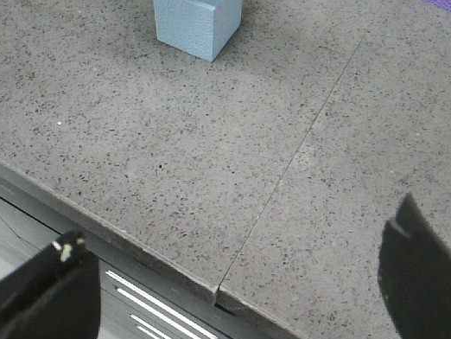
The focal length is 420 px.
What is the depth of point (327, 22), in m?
0.439
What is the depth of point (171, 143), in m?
0.343
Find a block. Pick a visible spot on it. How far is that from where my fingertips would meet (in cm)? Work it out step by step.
Where the fingertips would meet: at (238, 258), depth ~ 11.7 cm
Block: at (198, 19), depth ~ 36.3 cm
Forward = object depth - fingertip depth = 36.3 - 11.7 = 24.6 cm
Right of the fingertips ~ -2.8 cm
Down from the fingertips ~ -13.5 cm
Total distance = sqrt(forward**2 + right**2 + down**2) = sqrt(24.6**2 + (-2.8)**2 + (-13.5)**2) = 28.2 cm
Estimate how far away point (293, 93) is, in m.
0.381
